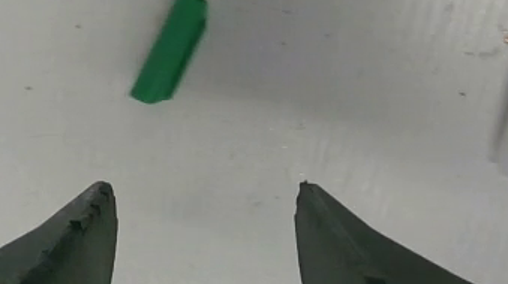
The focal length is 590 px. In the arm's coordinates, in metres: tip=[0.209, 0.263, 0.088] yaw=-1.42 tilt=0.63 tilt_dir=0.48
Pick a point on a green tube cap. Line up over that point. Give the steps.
Green tube cap: pixel (185, 27)
Where the gripper would land: (250, 125)
Offset right in the picture ~ -0.021 m
Offset up in the picture ~ 0.036 m
Picture right, in the arm's axes = (cos(yaw), sin(yaw)) = (cos(-1.42), sin(-1.42)) = (0.150, -0.989)
Picture up, in the arm's axes = (-sin(yaw), cos(yaw)) = (0.989, 0.150)
Move = offset right * picture right + offset up * picture up = -0.021 * (0.150, -0.989) + 0.036 * (0.989, 0.150) = (0.032, 0.026) m
New position = tip + move = (0.209, 0.263) + (0.032, 0.026) = (0.241, 0.289) m
Distance to move = sqrt(0.032**2 + 0.026**2) = 0.041 m
Lined up before the move (within 0.02 m)? 0.041 >= 0.02, so no
